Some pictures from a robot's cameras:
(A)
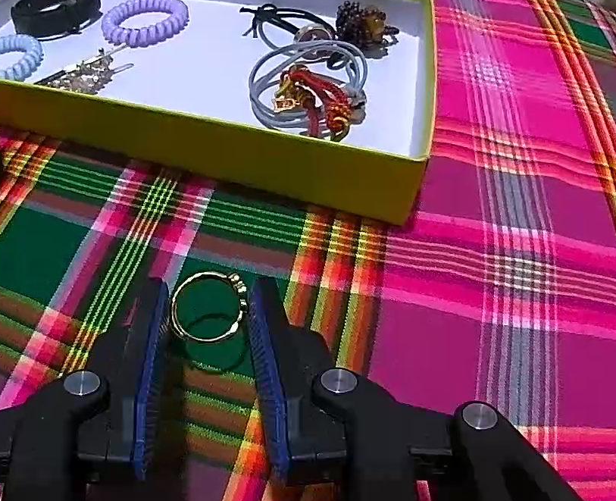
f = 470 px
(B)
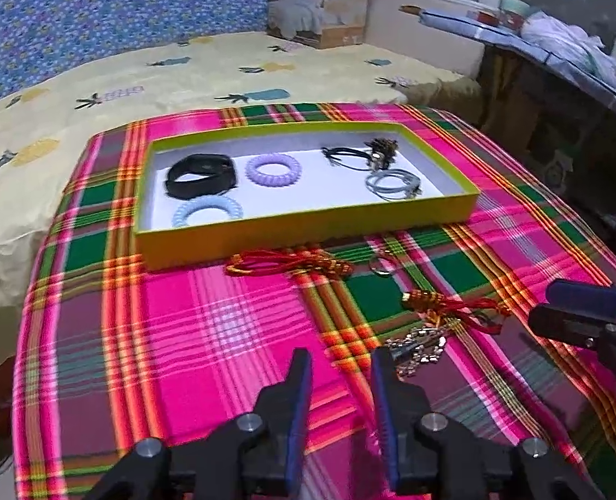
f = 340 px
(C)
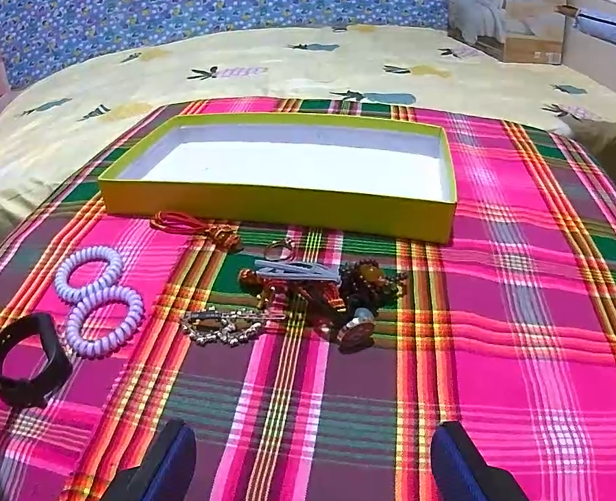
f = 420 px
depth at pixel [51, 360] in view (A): 13.1 cm
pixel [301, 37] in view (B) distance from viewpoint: 133.2 cm
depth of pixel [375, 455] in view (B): 14.0 cm
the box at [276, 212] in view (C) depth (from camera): 30.1 cm
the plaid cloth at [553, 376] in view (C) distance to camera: 19.6 cm
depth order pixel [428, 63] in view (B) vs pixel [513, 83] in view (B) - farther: pixel [428, 63] in view (B)
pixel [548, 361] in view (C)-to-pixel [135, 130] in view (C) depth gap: 29.3 cm
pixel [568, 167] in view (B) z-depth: 107.0 cm
